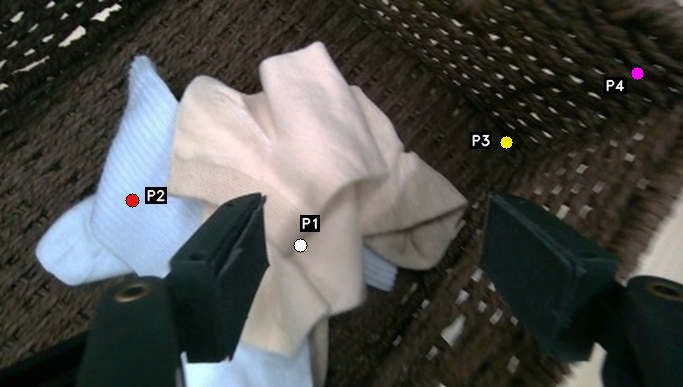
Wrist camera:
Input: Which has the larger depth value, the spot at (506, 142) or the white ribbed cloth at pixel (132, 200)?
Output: the spot at (506, 142)
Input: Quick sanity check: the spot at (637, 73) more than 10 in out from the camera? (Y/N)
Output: N
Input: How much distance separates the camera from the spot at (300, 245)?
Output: around 6.1 in
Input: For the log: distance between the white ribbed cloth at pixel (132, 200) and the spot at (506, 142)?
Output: around 8.6 in
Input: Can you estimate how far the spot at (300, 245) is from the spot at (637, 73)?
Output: around 6.2 in
